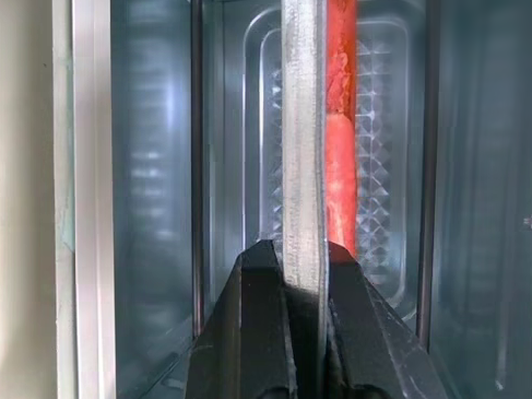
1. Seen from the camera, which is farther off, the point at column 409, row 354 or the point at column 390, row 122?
The point at column 390, row 122.
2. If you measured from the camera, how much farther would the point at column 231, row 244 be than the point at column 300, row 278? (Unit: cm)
About 30.2 cm.
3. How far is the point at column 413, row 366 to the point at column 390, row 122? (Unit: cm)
About 30.8 cm.
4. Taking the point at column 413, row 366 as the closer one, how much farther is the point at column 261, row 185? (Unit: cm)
About 30.6 cm.
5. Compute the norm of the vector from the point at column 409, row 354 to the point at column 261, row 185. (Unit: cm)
About 30.8 cm.
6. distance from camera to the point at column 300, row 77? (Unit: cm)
About 6.7 cm.
